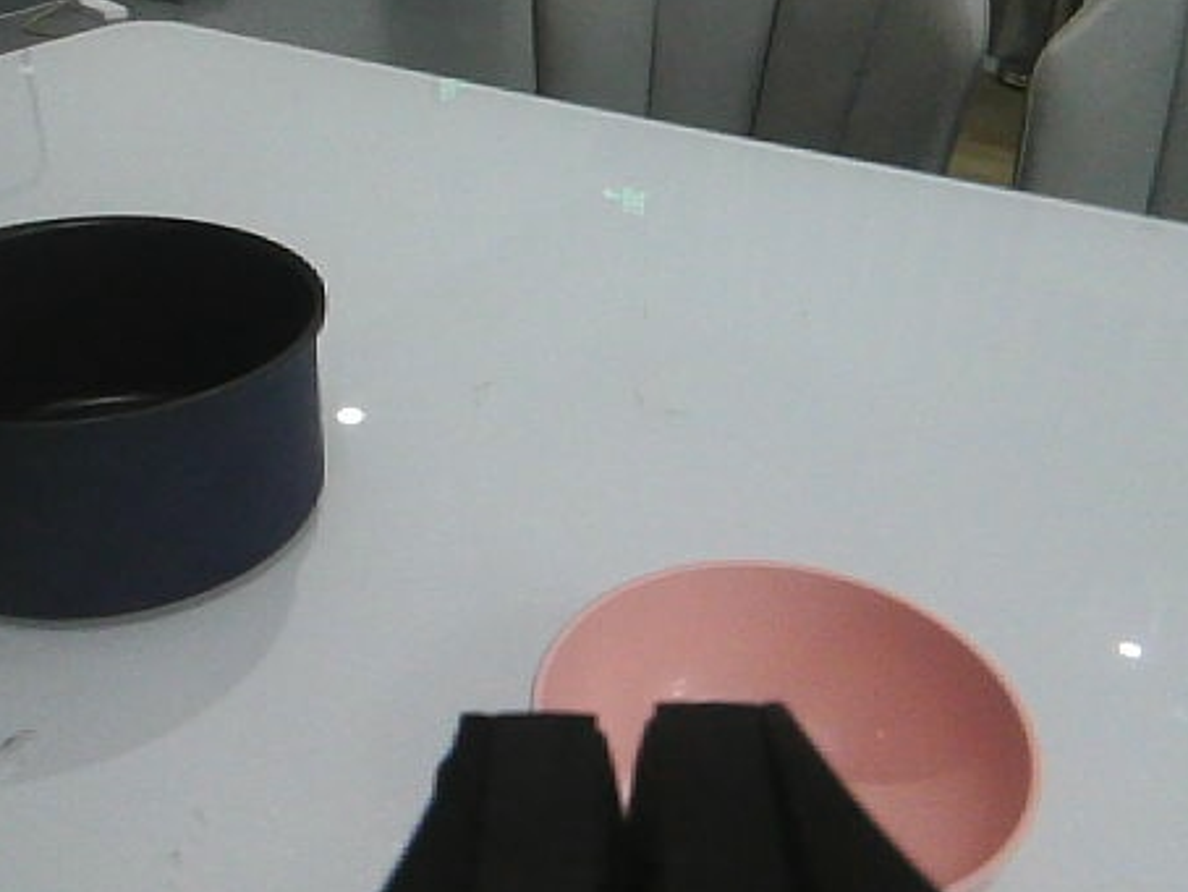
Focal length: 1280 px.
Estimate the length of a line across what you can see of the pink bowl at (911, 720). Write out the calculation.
True span: about 13.2 cm
Edge pixels: (563, 630), (1036, 781)
Span in the image = sqrt((1036 - 563)^2 + (781 - 630)^2) = 497 px
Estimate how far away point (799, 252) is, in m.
0.770
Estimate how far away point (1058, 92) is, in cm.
117.0
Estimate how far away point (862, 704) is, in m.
0.402
